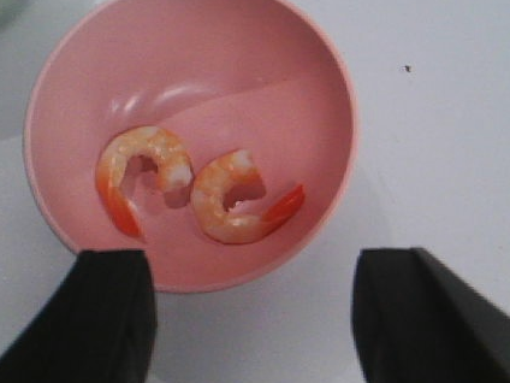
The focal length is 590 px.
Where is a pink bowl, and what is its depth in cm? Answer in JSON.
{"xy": [214, 60], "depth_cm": 28.4}
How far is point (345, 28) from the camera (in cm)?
30.8
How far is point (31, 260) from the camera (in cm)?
27.7
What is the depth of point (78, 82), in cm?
25.8
